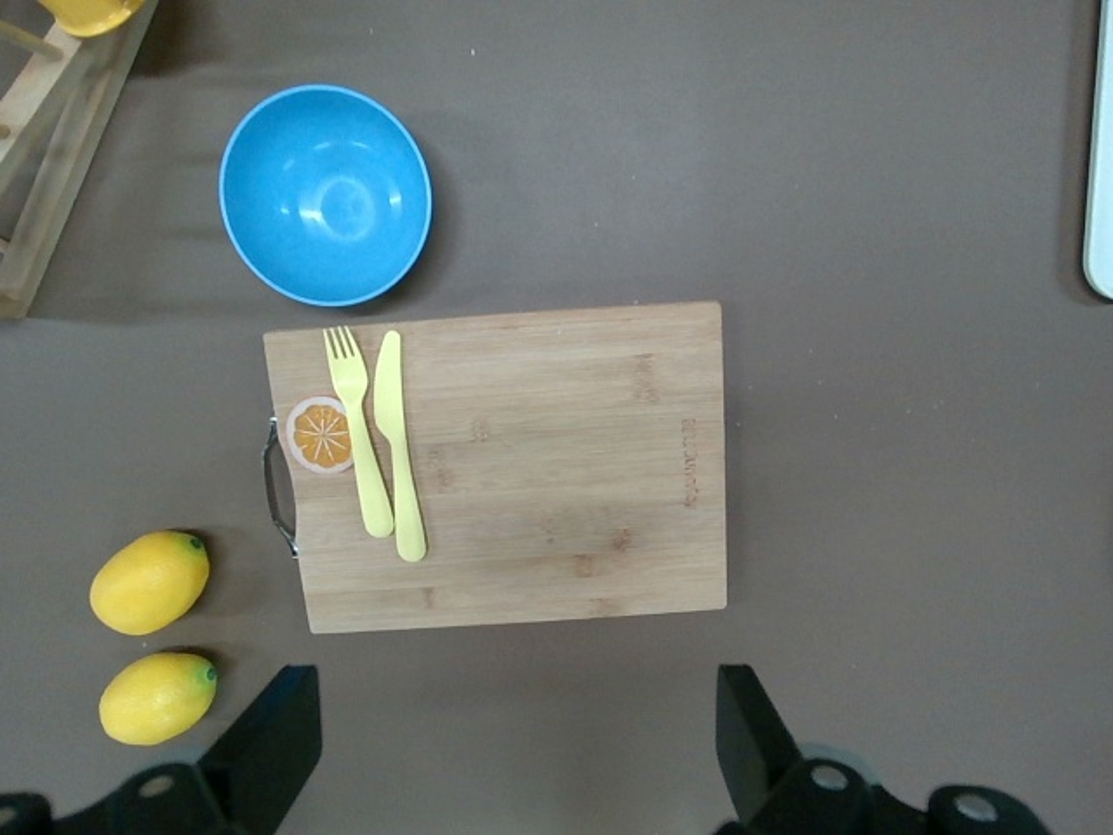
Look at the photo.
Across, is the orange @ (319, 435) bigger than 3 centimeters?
Yes

